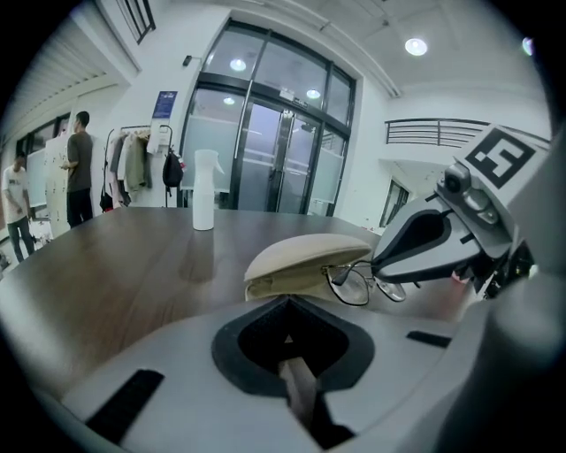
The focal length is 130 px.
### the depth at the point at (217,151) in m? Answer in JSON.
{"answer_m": 1.94}

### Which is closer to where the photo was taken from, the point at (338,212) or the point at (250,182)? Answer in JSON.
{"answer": "point at (250,182)"}

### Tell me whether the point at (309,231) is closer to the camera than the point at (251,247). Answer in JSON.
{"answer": false}

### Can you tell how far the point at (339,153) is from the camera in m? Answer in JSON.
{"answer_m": 2.87}

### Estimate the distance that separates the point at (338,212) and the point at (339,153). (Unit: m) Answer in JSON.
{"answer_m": 1.46}

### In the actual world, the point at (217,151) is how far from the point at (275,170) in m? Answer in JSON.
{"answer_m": 1.08}

